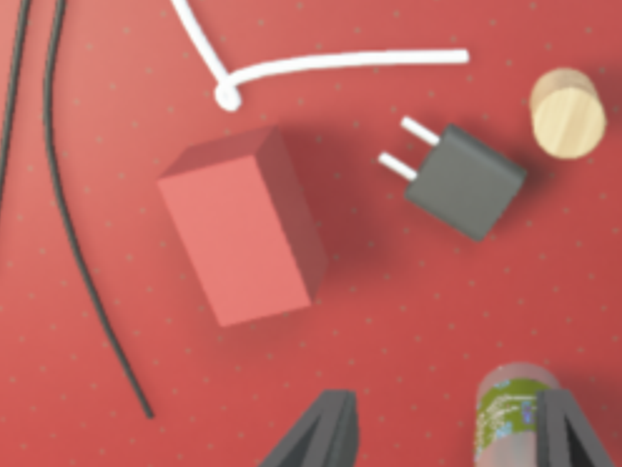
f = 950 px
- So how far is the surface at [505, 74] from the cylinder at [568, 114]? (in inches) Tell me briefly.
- roughly 1.8 inches
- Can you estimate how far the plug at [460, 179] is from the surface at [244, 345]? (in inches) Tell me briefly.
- Roughly 5.6 inches in a straight line.
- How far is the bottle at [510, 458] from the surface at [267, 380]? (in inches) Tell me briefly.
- About 5.6 inches, straight-line.
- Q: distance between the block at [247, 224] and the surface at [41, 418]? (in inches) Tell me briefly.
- About 7.4 inches apart.
